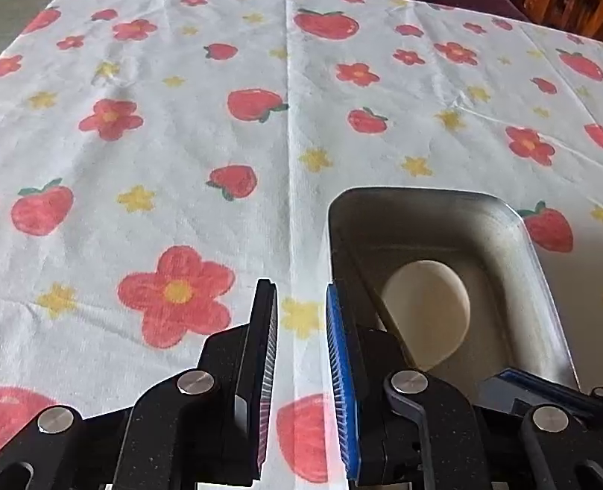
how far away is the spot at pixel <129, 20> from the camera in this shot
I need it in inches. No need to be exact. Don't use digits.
eighteen inches
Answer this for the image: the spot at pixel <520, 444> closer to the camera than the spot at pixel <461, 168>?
yes
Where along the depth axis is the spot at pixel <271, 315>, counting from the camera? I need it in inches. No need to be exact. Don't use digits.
four inches
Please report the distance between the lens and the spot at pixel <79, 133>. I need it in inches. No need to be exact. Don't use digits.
thirteen inches
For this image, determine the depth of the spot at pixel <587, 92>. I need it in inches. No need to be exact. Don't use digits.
nineteen inches
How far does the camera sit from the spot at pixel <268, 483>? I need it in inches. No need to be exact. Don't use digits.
eight inches
